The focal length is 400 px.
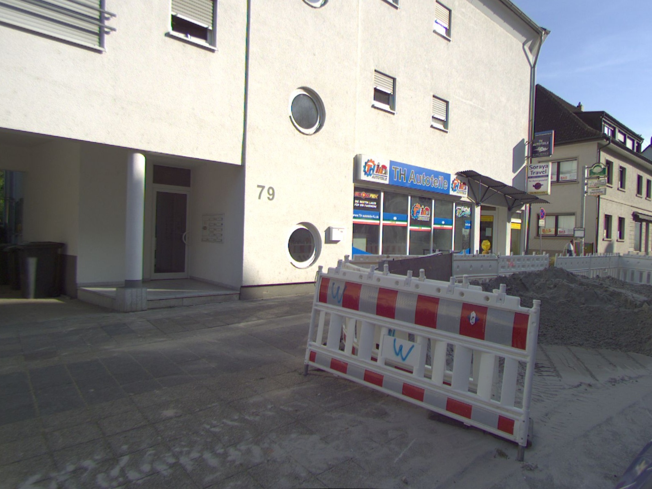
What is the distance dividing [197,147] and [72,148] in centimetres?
288

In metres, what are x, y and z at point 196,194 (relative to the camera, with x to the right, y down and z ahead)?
(-3.12, -1.14, 9.82)

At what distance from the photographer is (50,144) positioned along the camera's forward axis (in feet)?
29.8

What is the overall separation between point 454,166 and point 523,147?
15.9ft

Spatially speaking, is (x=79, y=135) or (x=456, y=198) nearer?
(x=79, y=135)

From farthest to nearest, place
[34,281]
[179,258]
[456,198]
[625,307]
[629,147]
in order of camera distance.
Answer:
[629,147] → [456,198] → [179,258] → [34,281] → [625,307]

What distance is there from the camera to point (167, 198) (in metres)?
11.9

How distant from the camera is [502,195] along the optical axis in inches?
574

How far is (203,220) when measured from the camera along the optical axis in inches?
370

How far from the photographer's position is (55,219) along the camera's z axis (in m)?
8.85

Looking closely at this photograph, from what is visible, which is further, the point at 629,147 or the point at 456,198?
the point at 629,147

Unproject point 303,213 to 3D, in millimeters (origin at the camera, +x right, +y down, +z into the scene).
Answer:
(-487, -645, 8817)

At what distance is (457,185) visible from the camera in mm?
12335

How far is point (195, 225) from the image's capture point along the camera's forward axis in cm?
982

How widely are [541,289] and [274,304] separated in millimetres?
4662

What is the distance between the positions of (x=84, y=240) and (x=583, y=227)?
21.8 meters

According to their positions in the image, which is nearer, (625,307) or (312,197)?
(625,307)

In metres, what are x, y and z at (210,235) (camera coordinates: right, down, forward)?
(-2.59, -0.19, 9.16)

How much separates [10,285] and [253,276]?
18.2ft

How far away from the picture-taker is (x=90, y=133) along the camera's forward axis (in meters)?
6.27

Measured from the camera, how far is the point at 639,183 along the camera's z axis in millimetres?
27562

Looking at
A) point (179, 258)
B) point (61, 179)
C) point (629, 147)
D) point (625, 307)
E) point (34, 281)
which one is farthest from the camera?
point (629, 147)

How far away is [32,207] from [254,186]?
228 inches
